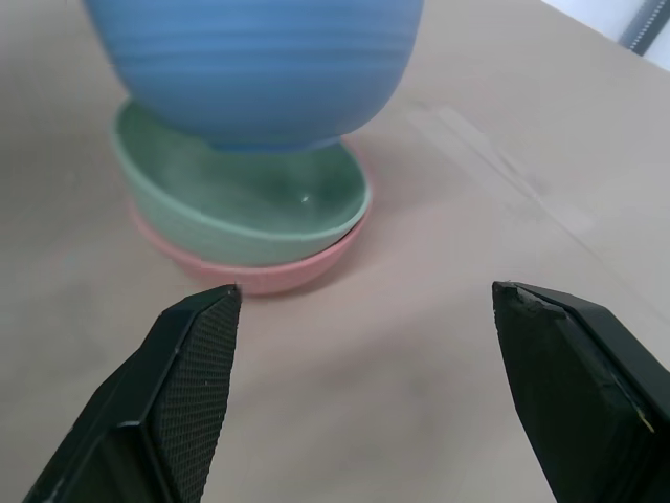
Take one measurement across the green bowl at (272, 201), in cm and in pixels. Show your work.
True span: about 11.3 cm
Endpoints: (123, 172), (359, 219)
Apparent span = sqrt((359 - 123)^2 + (219 - 172)^2) = 241 px
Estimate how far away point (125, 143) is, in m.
0.197
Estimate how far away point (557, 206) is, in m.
0.355
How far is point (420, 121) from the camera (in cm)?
39.8
